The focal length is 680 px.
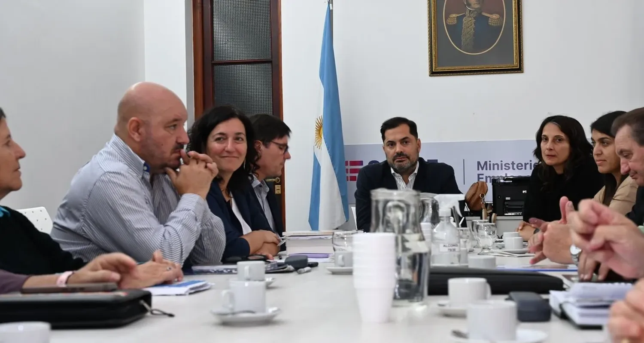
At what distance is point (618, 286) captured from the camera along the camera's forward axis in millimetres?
1180

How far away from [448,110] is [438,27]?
717 millimetres

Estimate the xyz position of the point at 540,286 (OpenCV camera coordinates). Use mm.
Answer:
(488, 257, 1511)

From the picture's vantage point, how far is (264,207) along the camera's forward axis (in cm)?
396

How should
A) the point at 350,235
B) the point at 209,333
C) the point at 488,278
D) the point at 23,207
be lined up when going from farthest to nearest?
the point at 23,207 > the point at 350,235 > the point at 488,278 > the point at 209,333

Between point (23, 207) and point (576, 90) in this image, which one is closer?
point (23, 207)

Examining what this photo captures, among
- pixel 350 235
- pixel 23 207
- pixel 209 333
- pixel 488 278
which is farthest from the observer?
pixel 23 207

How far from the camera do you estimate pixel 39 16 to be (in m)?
4.68

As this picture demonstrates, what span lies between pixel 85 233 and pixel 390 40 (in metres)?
4.04

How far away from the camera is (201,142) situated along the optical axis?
3322 mm

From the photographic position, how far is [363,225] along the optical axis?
15.6 feet

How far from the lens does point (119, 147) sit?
8.04 feet

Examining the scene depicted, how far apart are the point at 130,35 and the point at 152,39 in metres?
0.25

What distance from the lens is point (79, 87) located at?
5.19 m

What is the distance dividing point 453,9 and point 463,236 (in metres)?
3.62

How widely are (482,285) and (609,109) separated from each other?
479 cm

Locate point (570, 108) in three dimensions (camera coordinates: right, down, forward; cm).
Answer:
(207, -52, 562)

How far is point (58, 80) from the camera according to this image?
4887mm

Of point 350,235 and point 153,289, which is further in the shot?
point 350,235

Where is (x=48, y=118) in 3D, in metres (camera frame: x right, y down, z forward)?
(-1.92, -0.37, 4.73)

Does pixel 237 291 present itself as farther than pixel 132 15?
No

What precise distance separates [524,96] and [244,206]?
10.6ft

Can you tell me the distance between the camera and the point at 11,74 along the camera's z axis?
4.33m
